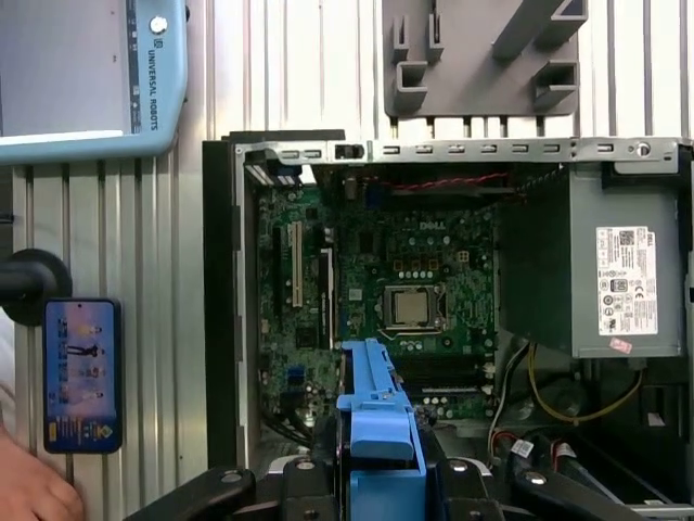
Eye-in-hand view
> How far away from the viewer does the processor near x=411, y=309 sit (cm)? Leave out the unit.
44.1
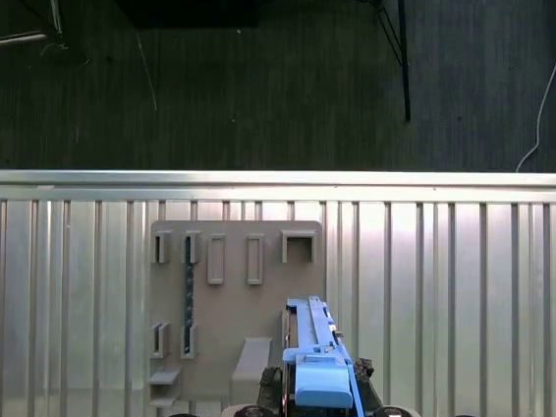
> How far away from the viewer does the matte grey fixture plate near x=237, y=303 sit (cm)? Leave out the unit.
46.2
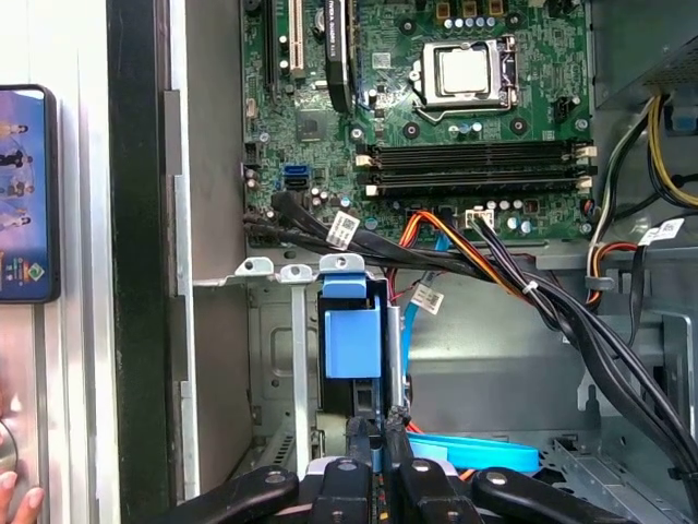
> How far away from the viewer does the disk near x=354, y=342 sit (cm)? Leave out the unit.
16.6
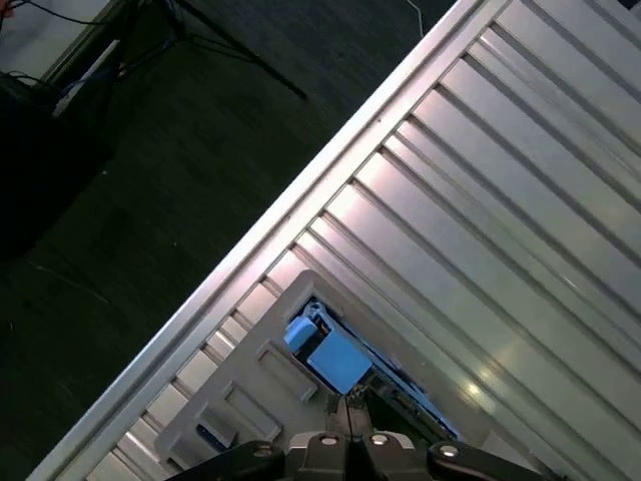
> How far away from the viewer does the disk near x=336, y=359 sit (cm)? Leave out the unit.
19.4
